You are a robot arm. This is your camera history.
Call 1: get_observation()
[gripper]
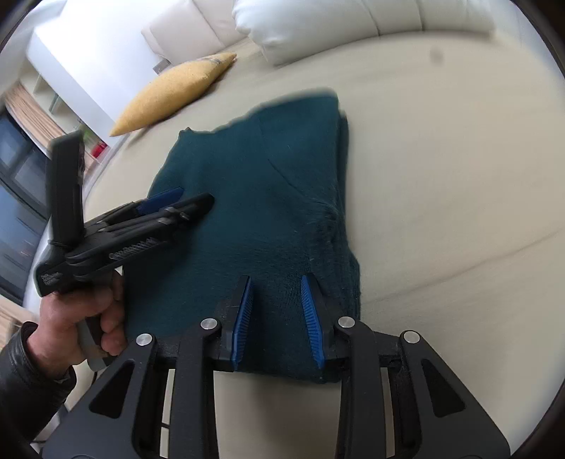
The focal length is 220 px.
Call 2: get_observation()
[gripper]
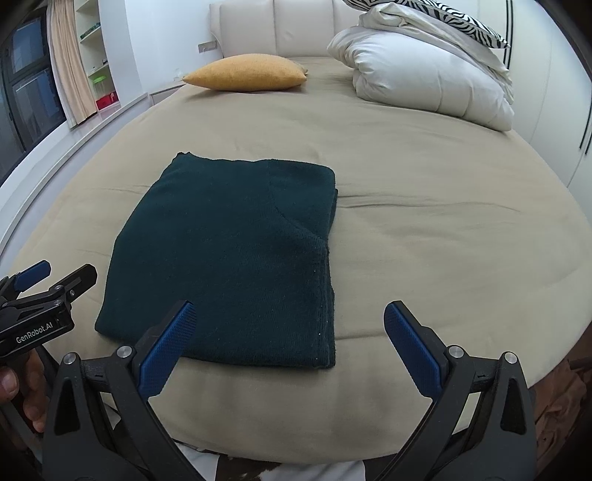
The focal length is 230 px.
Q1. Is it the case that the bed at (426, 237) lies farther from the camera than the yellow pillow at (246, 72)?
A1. No.

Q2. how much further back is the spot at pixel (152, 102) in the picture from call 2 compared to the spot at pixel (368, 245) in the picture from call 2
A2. By about 50.4 inches.

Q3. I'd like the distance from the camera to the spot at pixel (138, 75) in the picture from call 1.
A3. Its depth is about 55.8 inches.

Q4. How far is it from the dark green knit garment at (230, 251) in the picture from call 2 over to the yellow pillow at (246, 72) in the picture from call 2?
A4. 24.7 inches

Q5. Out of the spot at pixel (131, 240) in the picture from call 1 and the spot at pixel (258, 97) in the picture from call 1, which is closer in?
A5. The spot at pixel (131, 240) in the picture from call 1 is nearer the lens.

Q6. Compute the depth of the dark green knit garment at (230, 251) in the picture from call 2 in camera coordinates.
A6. I'd estimate 7.8 inches.

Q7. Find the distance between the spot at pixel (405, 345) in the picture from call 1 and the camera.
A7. Around 2.4 inches.

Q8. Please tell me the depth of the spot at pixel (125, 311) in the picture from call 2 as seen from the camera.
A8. It's roughly 6.5 inches from the lens.

